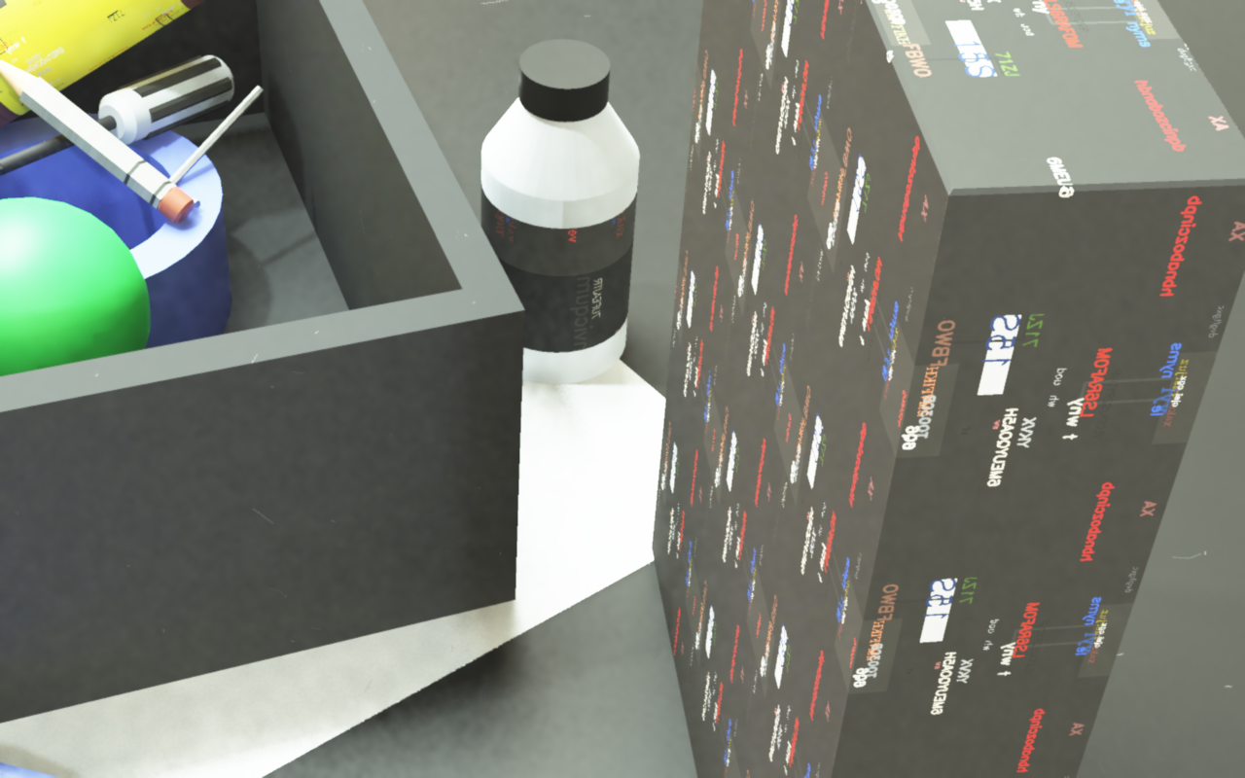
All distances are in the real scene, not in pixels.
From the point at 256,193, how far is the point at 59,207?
0.587 ft

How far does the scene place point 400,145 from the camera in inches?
24.42

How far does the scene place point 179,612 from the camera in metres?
0.59

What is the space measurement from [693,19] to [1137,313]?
589 mm

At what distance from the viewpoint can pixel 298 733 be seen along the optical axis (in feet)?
1.97

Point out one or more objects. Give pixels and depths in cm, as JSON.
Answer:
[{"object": "hex key", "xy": [214, 137], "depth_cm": 71.8}, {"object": "pencil", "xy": [99, 144], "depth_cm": 68.9}]

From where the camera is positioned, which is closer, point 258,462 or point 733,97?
point 733,97

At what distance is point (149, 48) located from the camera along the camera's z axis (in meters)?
0.80

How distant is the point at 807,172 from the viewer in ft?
1.38

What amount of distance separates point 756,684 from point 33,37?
36.3 cm

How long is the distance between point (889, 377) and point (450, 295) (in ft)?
0.74

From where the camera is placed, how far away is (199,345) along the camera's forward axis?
54.5 cm

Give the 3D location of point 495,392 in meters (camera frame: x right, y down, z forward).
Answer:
(-0.037, 0.001, 0.581)

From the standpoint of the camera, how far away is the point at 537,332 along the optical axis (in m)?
0.71

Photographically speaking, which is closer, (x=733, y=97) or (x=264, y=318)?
(x=733, y=97)

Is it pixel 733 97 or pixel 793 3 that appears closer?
pixel 793 3

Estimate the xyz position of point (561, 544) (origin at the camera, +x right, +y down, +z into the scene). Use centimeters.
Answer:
(-2.0, 5.1, 66.4)

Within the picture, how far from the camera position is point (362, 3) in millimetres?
681
